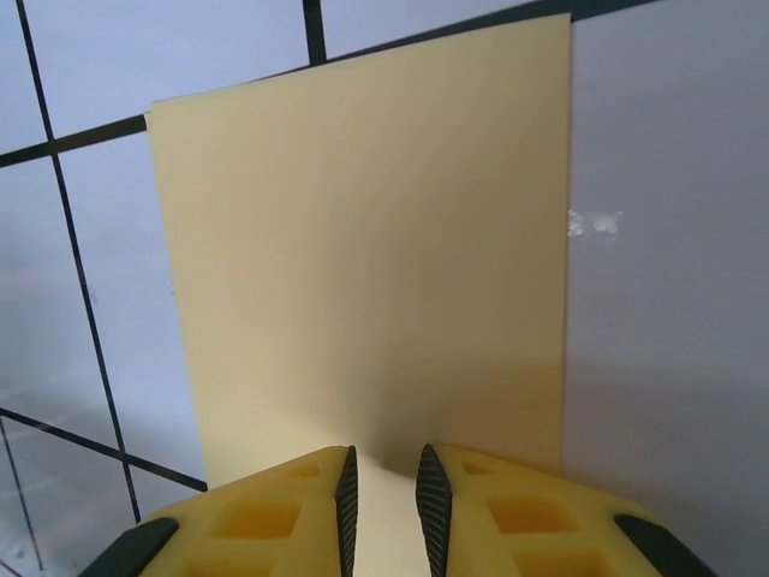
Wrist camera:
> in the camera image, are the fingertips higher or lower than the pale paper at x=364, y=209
In the camera image, the fingertips appear lower than the pale paper at x=364, y=209.
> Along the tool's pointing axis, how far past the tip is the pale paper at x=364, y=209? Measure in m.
0.017 m from the fingertips.
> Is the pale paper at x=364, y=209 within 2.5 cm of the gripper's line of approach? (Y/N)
N.
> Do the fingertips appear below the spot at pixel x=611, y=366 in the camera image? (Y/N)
Y.
